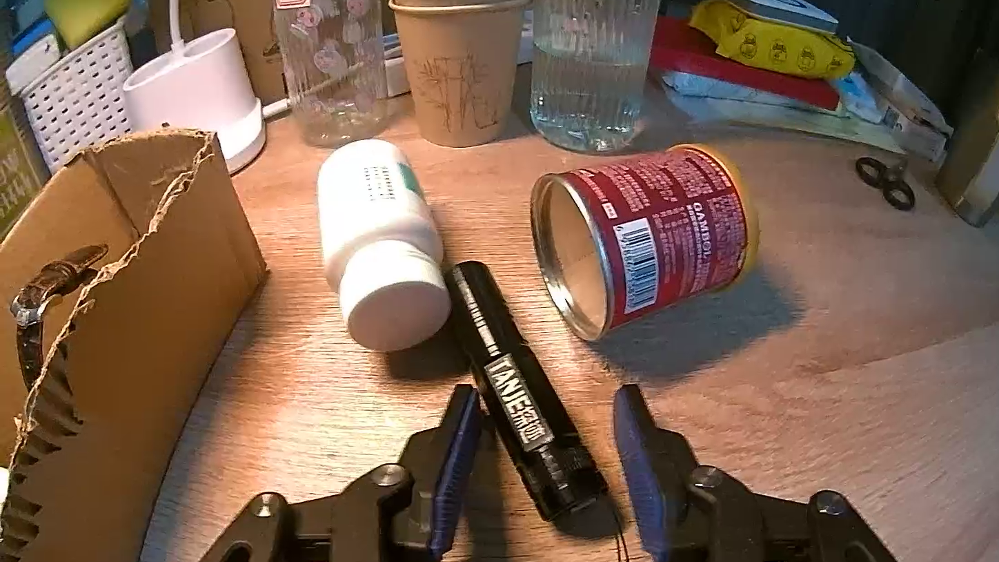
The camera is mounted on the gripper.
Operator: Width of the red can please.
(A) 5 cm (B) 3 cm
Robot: (A)
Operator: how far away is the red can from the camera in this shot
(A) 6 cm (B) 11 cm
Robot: (B)
